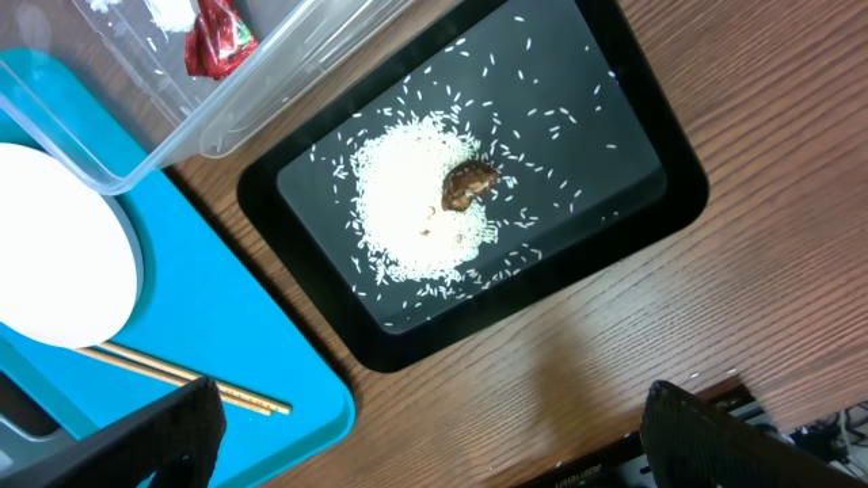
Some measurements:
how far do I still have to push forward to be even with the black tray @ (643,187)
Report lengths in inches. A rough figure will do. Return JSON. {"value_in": 9}
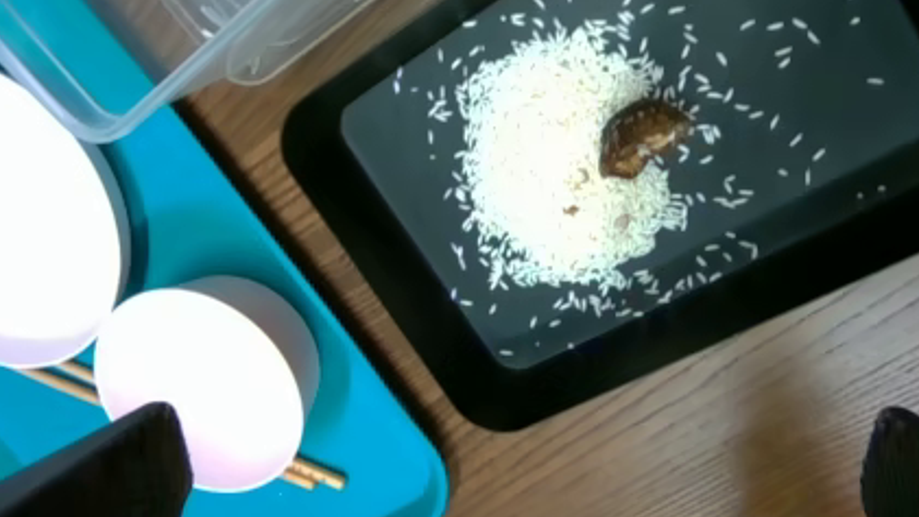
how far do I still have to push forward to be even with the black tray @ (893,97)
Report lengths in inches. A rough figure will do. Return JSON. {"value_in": 8}
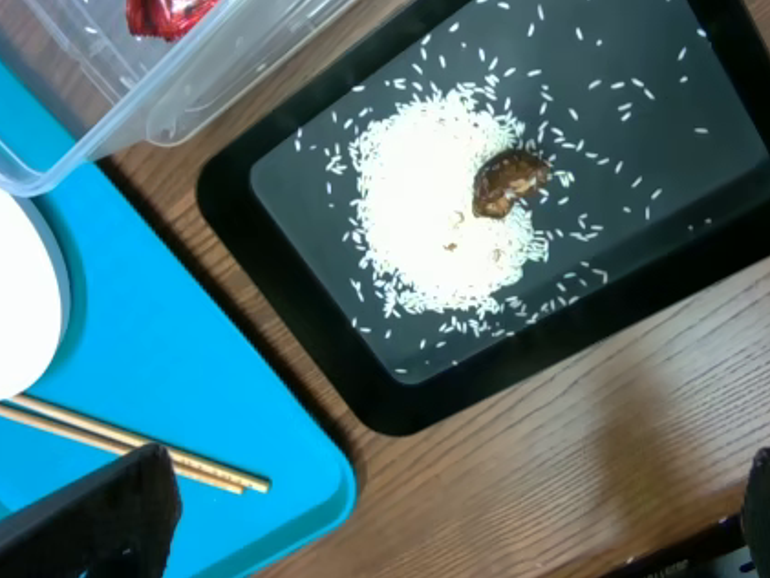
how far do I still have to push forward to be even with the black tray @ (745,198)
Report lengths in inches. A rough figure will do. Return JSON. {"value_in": 9}
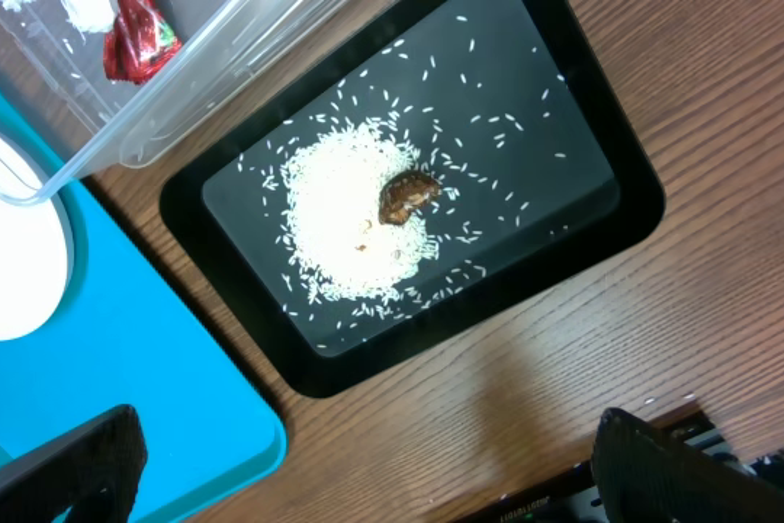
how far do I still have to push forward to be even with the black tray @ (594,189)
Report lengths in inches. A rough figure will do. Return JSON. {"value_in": 9}
